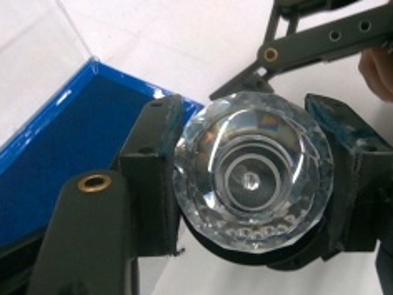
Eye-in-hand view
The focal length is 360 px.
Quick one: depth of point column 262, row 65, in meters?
0.129m.
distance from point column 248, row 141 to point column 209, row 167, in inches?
0.5in.
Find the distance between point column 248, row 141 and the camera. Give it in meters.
0.089m.
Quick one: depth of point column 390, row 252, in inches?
2.9in.
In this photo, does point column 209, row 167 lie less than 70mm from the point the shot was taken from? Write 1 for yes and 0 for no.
0
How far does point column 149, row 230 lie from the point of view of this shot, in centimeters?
8.5cm.
